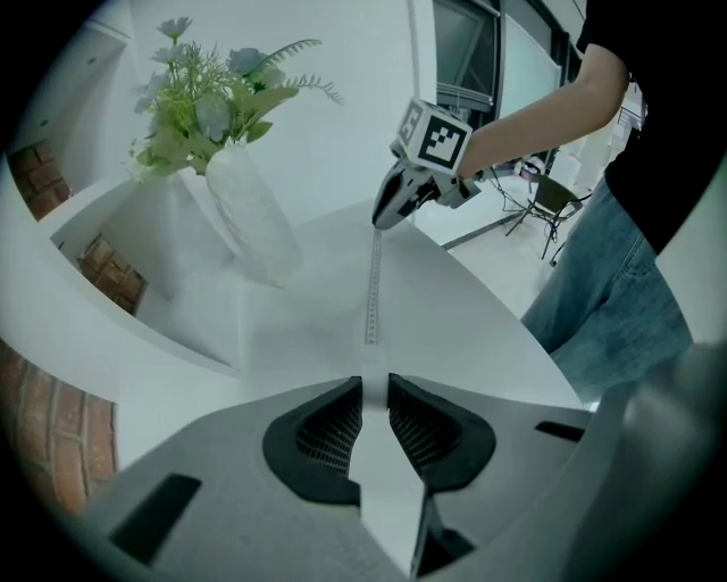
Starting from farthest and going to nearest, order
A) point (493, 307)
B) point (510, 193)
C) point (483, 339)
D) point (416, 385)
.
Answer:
point (510, 193) > point (493, 307) > point (483, 339) > point (416, 385)

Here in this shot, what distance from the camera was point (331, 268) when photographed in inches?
10.89

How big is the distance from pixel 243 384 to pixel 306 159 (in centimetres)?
65.1

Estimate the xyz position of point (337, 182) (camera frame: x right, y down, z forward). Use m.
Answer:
(-0.113, -0.407, 0.575)

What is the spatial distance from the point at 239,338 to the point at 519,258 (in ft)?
6.053

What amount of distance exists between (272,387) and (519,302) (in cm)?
151.1

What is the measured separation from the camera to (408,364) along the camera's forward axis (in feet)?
0.591

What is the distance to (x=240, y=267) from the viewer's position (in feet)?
0.994

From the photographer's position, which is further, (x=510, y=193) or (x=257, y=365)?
(x=510, y=193)

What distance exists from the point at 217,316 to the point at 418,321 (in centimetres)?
32.0

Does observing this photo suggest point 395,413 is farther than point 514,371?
No

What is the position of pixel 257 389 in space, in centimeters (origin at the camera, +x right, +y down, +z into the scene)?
(-13.6, 12.0, 17.2)

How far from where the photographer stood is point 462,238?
1301 millimetres

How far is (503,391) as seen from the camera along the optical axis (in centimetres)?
14.5

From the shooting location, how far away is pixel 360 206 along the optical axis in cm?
39.2

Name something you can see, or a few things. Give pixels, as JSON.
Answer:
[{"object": "shared tape", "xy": [372, 299]}]

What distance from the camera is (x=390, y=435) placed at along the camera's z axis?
0.140m

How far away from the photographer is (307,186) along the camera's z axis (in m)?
0.543
